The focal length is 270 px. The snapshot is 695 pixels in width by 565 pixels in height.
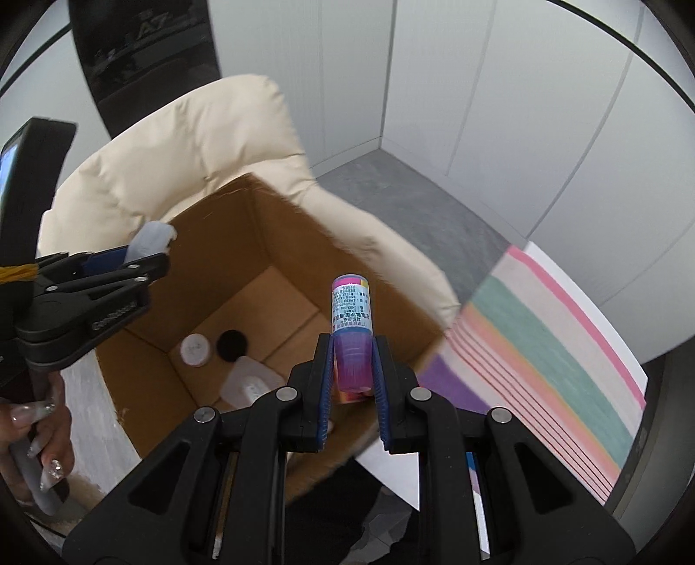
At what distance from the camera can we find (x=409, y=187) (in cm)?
120.7

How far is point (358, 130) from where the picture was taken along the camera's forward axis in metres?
1.17

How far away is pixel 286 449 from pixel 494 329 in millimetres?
422

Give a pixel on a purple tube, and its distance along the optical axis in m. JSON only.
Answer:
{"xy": [351, 330], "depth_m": 0.115}

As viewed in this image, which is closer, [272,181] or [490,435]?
[490,435]

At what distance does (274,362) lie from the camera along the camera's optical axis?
39.3cm

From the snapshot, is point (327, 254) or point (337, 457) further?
point (327, 254)

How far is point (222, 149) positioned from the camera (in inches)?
14.91

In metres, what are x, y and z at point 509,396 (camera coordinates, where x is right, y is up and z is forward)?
(0.253, -0.191, 0.334)

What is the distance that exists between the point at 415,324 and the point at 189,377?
1.208ft

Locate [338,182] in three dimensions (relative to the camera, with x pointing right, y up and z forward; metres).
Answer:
(-0.046, 0.431, 1.214)

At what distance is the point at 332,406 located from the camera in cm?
36.7

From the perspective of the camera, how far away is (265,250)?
17.40 inches

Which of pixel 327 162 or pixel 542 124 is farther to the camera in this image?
pixel 327 162

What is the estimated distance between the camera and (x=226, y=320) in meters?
0.42

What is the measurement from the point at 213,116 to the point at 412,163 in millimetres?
1118

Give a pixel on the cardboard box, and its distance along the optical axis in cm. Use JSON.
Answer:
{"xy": [243, 208], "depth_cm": 34.0}

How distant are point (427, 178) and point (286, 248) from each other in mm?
1104

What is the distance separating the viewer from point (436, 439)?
0.05 meters
